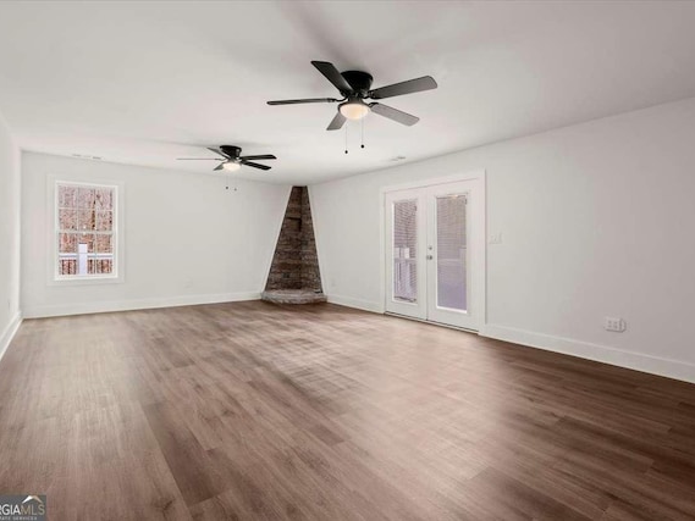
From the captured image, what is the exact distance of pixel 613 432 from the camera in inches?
90.4

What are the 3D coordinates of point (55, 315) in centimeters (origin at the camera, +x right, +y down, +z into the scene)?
(-474, 89, 605)

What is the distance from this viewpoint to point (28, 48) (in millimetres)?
2635

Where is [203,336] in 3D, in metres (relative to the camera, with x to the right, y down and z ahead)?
(-1.89, 0.99, 4.82)

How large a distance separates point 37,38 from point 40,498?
110 inches

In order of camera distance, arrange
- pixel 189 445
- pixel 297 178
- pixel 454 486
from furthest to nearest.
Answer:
pixel 297 178 > pixel 189 445 > pixel 454 486

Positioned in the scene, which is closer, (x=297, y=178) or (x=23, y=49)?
(x=23, y=49)

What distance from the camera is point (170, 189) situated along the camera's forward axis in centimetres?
698

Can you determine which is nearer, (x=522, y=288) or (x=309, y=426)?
(x=309, y=426)

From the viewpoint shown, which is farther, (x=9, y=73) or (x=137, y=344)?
(x=137, y=344)

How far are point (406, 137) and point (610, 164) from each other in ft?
7.27

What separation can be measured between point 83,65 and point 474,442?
392 centimetres

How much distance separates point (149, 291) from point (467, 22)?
22.1 feet

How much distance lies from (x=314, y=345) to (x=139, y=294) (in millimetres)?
4200

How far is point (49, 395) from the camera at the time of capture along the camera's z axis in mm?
2930

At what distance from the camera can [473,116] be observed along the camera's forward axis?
3.76 metres

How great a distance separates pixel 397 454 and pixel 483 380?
148 cm

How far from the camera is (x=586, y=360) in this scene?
3.76 meters

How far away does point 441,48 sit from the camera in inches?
98.3

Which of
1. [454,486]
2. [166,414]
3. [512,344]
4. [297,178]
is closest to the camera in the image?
[454,486]

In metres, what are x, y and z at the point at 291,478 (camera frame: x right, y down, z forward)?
(-0.29, 1.12, 1.87)

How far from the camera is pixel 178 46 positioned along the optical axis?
257 centimetres

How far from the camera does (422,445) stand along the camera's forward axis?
7.13ft
